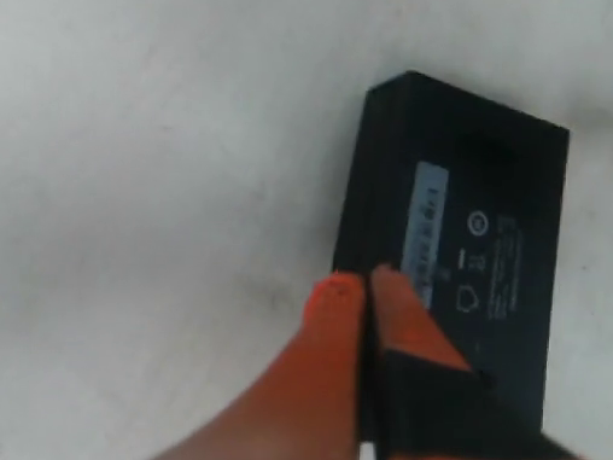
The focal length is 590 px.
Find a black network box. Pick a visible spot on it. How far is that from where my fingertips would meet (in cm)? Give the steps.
Where the fingertips would meet: pixel (373, 309), depth ≈ 12.0 cm
Black network box: pixel (454, 198), depth ≈ 13.4 cm
Forward = object depth - fingertip depth = 13.4 - 12.0 = 1.4 cm
Right of the fingertips ≈ 1.8 cm
Down from the fingertips ≈ -2.1 cm
Distance = sqrt(forward^2 + right^2 + down^2) = sqrt(1.4^2 + 1.8^2 + (-2.1)^2) = 3.1 cm
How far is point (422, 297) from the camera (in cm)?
12.5
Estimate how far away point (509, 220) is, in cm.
14.1
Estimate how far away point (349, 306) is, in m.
0.097
